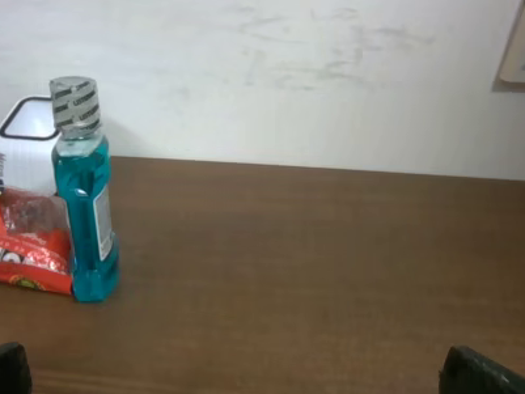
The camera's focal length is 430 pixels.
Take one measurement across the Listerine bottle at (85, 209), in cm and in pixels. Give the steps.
True span ≈ 17.7 cm
Endpoints: (72, 76), (95, 300)
Apparent span = √((95 - 72)² + (300 - 76)²) = 225 px
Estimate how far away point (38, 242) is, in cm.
35.8
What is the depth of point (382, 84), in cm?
57.6
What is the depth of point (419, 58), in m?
0.558
